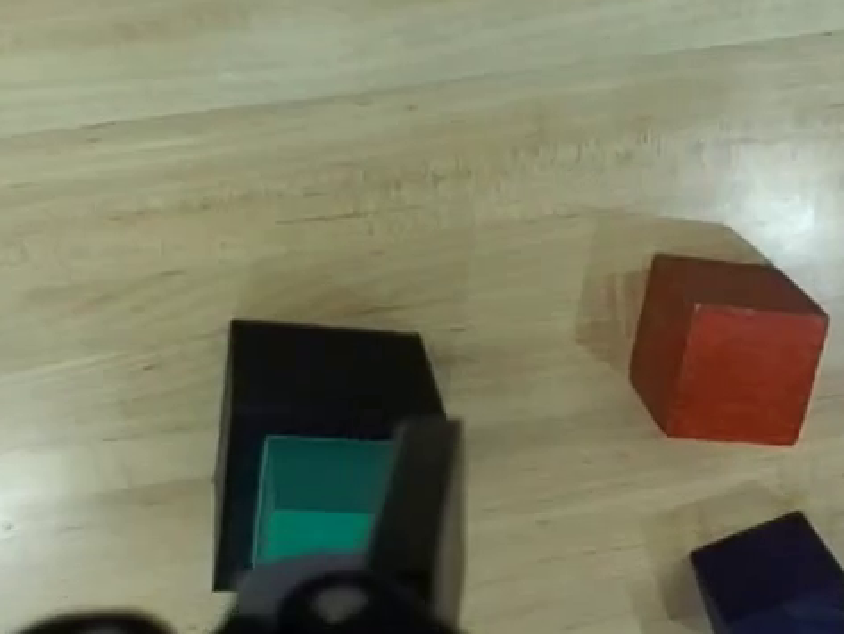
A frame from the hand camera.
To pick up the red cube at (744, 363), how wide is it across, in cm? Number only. 7.0
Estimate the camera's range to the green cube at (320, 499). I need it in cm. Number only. 37.1
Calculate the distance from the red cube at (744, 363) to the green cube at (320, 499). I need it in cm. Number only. 15.1
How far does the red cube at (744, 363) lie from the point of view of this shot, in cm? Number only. 44.0
